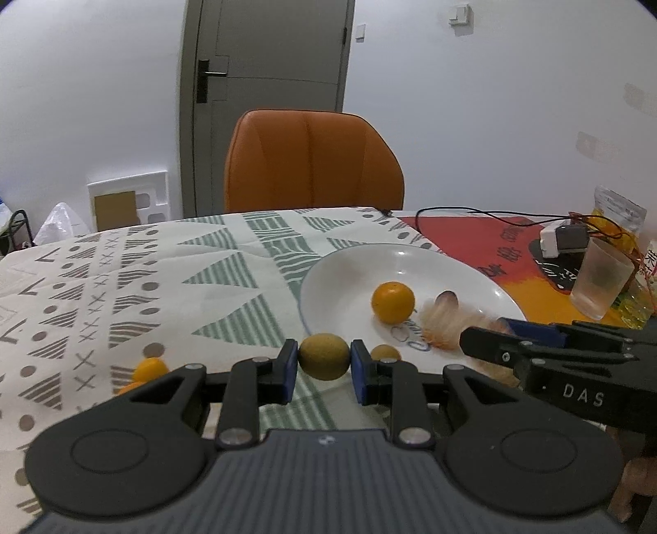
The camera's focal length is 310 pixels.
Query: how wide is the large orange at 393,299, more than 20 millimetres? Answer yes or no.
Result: yes
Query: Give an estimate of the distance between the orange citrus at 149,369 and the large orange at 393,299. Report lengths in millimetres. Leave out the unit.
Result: 201
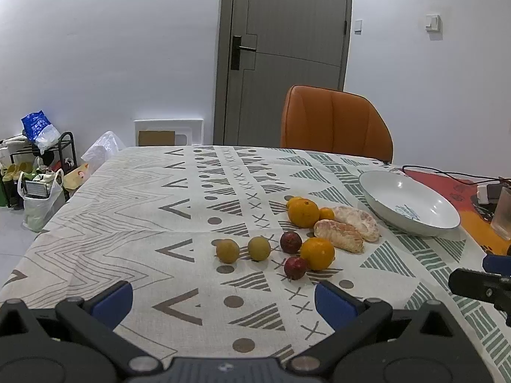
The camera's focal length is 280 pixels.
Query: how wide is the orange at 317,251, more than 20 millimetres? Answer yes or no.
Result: yes
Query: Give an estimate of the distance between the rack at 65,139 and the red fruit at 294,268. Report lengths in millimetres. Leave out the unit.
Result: 1925
